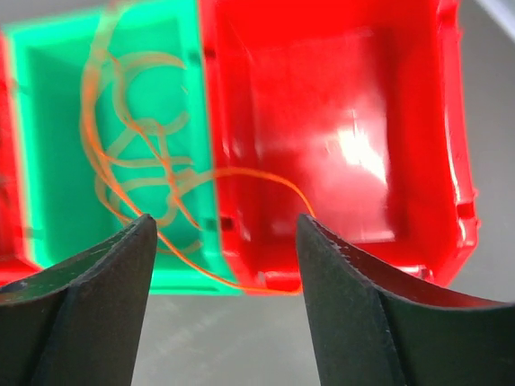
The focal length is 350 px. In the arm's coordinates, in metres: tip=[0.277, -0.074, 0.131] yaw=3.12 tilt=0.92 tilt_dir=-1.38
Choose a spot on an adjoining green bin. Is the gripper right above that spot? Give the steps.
Adjoining green bin: at (67, 220)
Going straight down, the gripper lands at: (269, 203)
Gap right in the image: about -0.126 m
Gap up in the image: about -0.011 m
Image right, in the arm's axes = (cos(yaw), sin(yaw)) = (cos(3.12), sin(3.12)) = (-1.000, 0.022)
Image up, in the arm's axes = (-sin(yaw), cos(yaw)) = (-0.022, -1.000)
Move = gap right * image right + gap up * image up = -0.126 * (-1.000, 0.022) + (-0.011) * (-0.022, -1.000) = (0.126, 0.008) m
New position = tip + move = (0.277, -0.074) + (0.126, 0.008) = (0.403, -0.066) m
Length of the move = sqrt(0.126^2 + 0.008^2) = 0.126 m
Lined up (within 0.02 m)? 0.126 >= 0.02, so no
